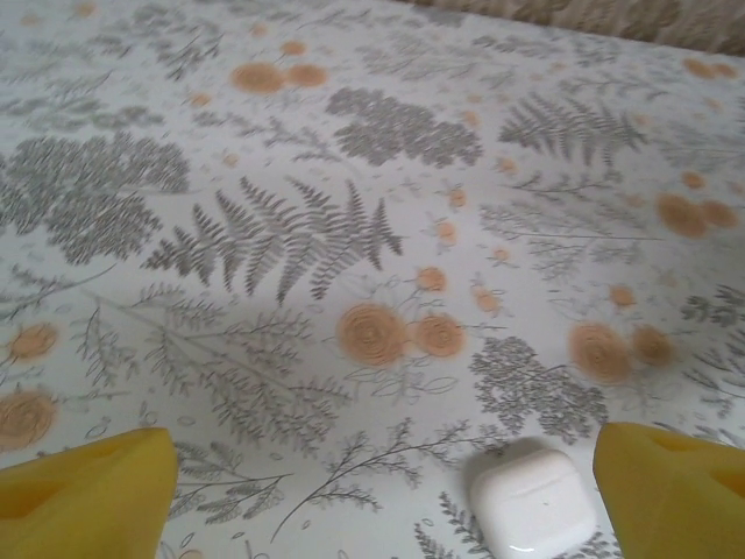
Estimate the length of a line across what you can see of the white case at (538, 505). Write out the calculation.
Real size ≈ 5.6 cm
Endpoints: (481, 529), (585, 487)
Apparent size = √((585 − 481)² + (529 − 487)²) = 112 px
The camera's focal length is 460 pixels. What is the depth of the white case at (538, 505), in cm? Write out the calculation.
Depth = focal length × real size ÷ apparent size = 460 × 5.6 ÷ 112 = 23.0 cm
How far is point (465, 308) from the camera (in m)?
0.287
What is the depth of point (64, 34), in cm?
35.2
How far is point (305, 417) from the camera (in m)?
0.234
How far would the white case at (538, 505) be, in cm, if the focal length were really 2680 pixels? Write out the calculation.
Depth = focal length × real size ÷ apparent size = 2680 × 5.6 ÷ 112 = 134.0 cm
